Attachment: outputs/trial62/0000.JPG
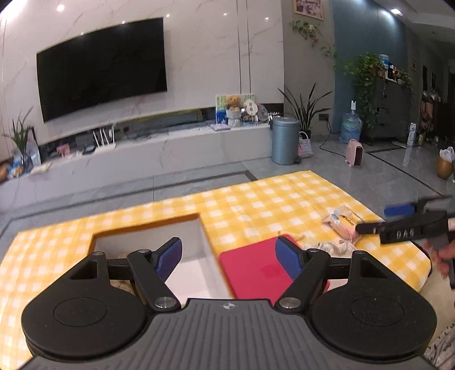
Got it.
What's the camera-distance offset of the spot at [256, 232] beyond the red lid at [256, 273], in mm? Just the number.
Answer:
237
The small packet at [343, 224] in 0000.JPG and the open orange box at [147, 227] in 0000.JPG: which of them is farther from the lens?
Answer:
small packet
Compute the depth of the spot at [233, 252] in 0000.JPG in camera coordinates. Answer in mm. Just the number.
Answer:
292
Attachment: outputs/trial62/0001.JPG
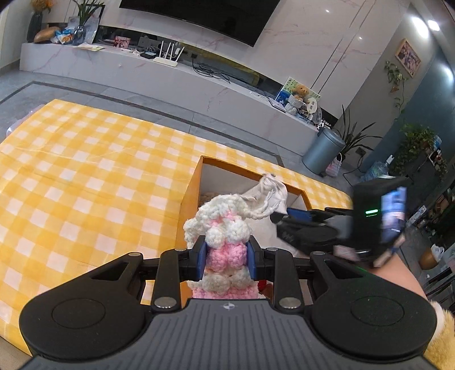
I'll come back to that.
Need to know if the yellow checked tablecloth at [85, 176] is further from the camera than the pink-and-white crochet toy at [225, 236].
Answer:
yes
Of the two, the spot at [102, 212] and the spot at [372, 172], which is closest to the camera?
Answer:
spot at [102, 212]
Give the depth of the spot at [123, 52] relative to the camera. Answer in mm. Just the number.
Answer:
1317
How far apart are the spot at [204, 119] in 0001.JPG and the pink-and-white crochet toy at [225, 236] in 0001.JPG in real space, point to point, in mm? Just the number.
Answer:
1668
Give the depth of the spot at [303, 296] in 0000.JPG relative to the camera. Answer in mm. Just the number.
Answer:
62
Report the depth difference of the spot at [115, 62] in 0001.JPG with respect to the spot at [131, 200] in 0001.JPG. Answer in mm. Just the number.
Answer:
957
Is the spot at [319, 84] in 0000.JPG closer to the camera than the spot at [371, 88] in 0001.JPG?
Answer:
no
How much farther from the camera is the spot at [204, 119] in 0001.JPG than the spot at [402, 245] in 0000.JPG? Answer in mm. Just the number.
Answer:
1266
